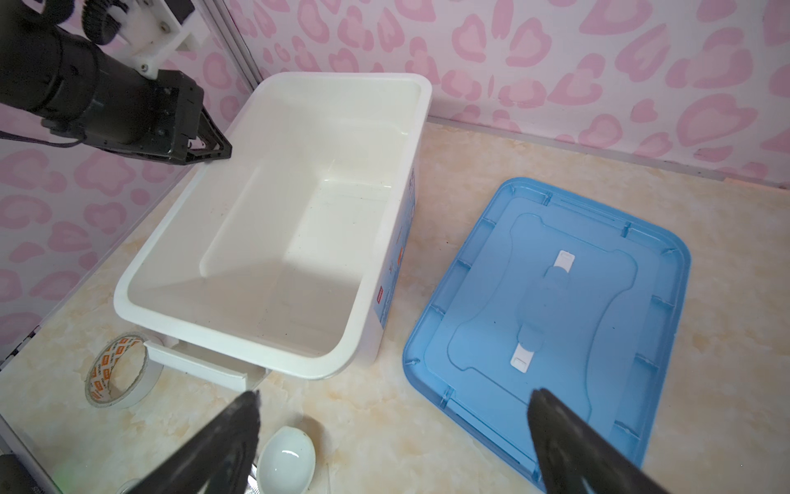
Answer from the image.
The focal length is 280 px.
Moving sideways at a steady speed, the blue lid seen at (555, 306) would exit the picture quickest by heading which way, right or left?

right

If you kept only the pixel columns with index above width / 2, would the part of the white tub seen at (261, 275) still be visible?

no

